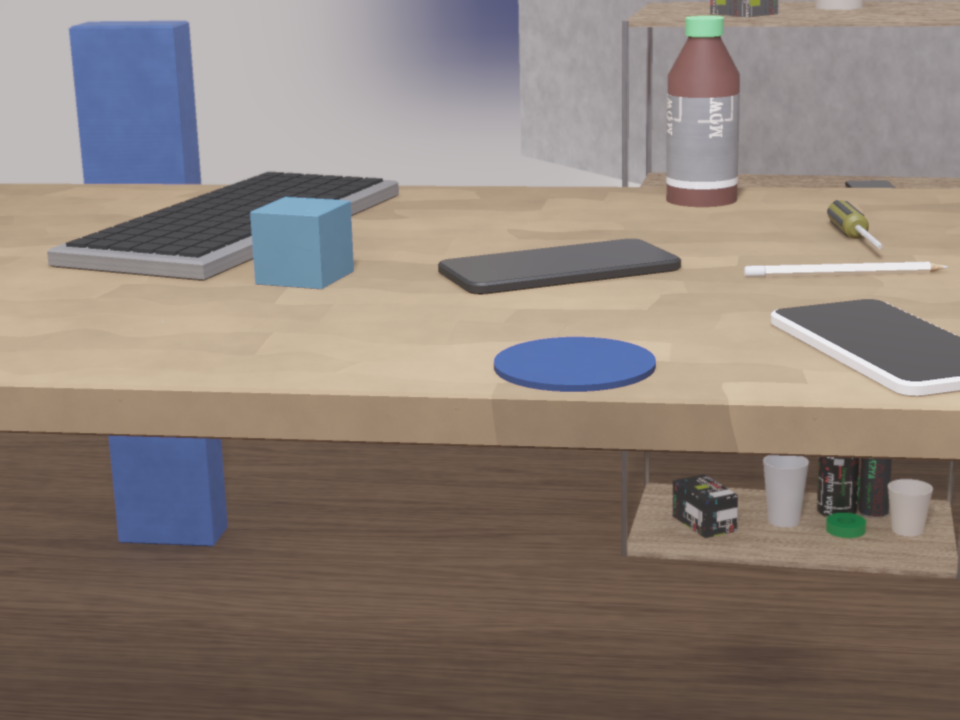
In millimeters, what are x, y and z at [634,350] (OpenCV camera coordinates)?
(87, -5, 911)

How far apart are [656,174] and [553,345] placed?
6.559 ft

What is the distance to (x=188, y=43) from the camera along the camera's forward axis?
266.7cm

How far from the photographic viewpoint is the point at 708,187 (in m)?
1.287

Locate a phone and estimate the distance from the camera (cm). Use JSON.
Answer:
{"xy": [557, 266], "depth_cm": 108.4}

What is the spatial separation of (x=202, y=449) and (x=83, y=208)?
1493 millimetres

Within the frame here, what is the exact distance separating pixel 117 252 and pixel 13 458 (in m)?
2.314

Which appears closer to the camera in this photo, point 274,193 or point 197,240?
point 197,240

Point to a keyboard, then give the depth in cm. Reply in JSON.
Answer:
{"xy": [208, 227], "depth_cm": 118.9}

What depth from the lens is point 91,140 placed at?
105.04 inches

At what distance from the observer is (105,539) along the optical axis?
2906 millimetres

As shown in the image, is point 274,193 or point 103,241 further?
point 274,193

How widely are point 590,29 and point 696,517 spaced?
348.9 centimetres

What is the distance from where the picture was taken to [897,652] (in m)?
2.426

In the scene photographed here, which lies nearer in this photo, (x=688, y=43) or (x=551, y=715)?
(x=688, y=43)

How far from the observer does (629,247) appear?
1132mm

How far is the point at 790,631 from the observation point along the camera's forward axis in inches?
98.42

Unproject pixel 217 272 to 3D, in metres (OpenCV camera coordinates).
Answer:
(-0.181, -0.060, 1.114)

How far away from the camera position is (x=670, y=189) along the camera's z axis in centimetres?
130.6
